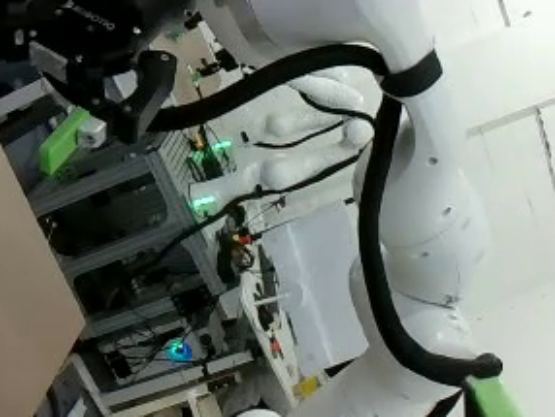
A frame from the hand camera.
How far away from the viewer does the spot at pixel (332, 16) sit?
50 cm
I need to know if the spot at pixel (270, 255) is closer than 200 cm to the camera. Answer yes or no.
no
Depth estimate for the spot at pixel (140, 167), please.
242 cm
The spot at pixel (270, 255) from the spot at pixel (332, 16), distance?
228 cm
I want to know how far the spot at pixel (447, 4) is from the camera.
393 cm
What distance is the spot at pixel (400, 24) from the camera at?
50 cm
